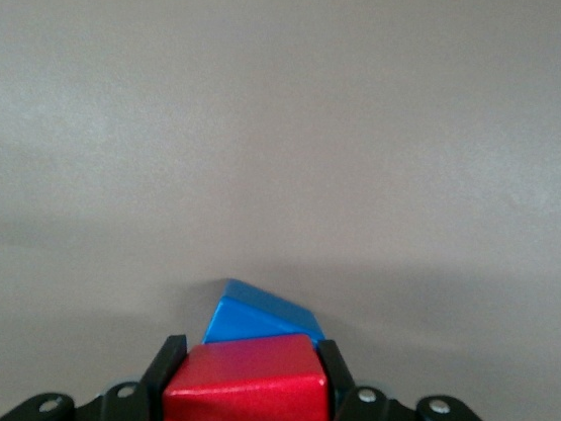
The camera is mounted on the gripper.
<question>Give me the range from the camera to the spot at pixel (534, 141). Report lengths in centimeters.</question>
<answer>The camera is 21.7 cm from the spot at pixel (534, 141).</answer>
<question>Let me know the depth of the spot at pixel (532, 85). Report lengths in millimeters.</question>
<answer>Depth: 217 mm.</answer>
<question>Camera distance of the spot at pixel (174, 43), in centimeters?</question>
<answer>20.9 cm, roughly.</answer>
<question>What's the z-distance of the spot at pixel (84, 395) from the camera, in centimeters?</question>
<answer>About 20.7 cm.</answer>
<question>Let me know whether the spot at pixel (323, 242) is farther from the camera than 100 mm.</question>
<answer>yes</answer>
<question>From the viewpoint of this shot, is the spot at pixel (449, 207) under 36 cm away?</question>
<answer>yes</answer>
